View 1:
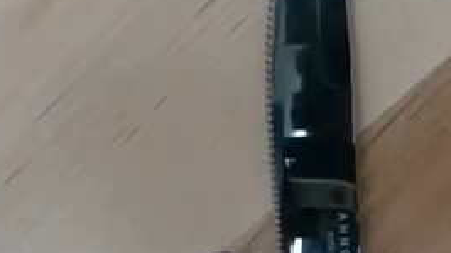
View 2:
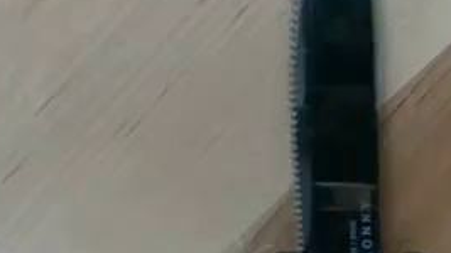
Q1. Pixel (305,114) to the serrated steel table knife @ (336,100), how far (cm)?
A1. 0.5 centimeters

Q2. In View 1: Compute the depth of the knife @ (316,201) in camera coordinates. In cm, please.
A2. 9.2 centimeters

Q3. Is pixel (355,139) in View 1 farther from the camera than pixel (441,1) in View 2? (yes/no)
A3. Yes

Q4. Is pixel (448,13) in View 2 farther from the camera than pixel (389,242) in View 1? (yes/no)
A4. No

